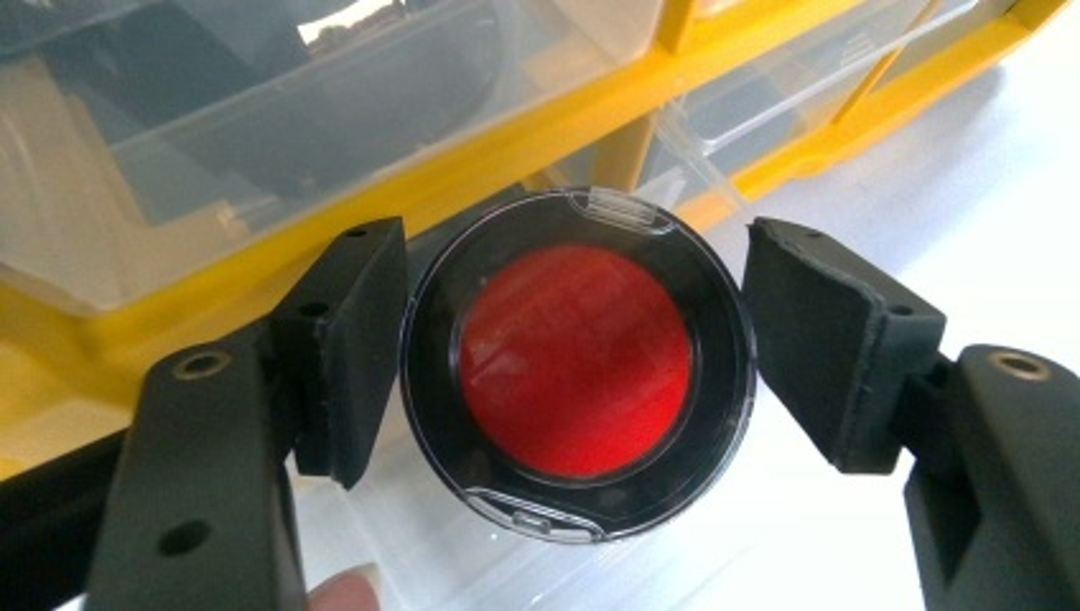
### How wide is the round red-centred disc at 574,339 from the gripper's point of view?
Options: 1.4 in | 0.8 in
1.4 in

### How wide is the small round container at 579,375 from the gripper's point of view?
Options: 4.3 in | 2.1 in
2.1 in

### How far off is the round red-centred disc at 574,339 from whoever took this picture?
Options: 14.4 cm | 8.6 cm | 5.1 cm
8.6 cm

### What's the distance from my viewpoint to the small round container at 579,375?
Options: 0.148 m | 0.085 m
0.085 m

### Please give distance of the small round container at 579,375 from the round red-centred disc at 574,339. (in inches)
0.2 in

